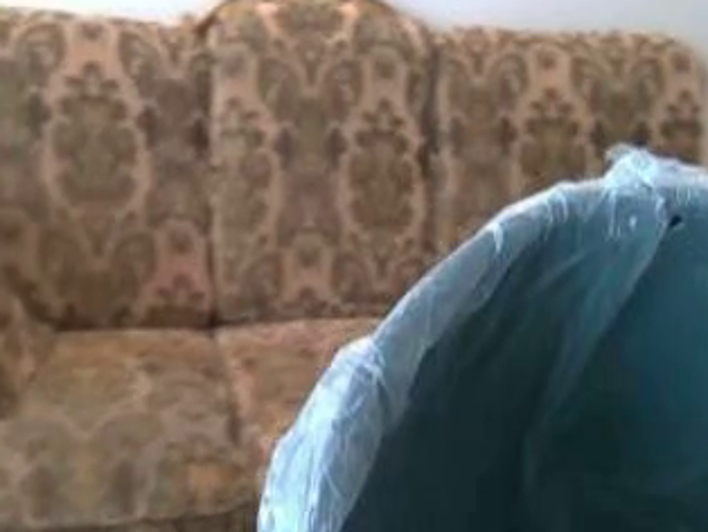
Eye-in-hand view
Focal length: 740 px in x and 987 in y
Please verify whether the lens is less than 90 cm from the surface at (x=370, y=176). no
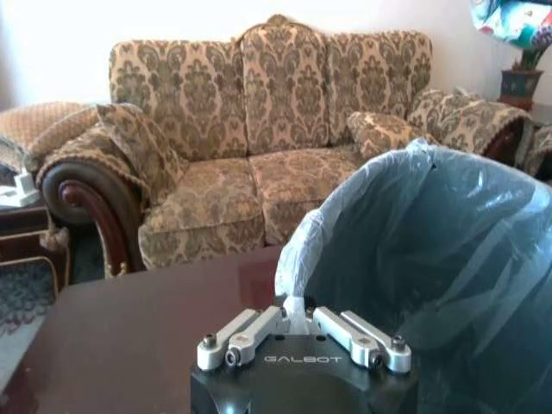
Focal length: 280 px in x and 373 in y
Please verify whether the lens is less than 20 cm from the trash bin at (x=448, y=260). no
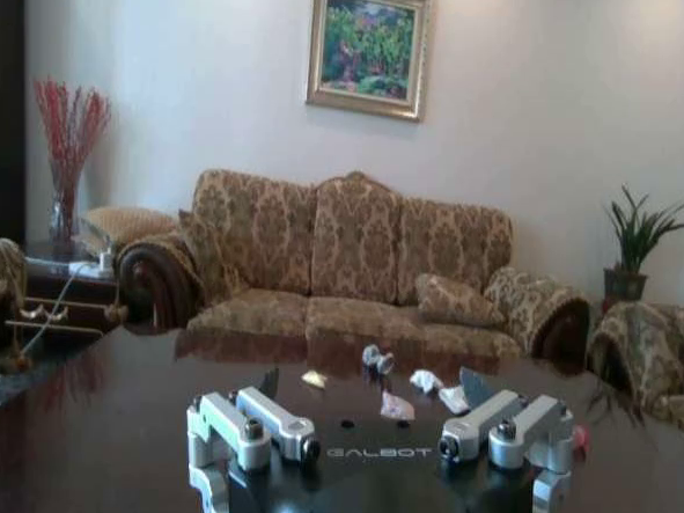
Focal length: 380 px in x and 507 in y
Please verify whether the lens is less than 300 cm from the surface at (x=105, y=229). yes
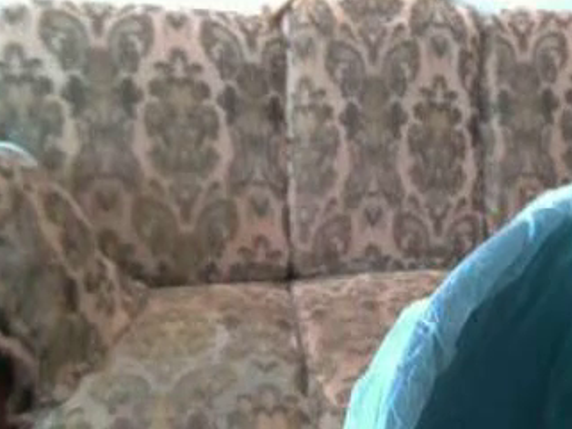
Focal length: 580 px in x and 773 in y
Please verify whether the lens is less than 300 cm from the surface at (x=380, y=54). yes
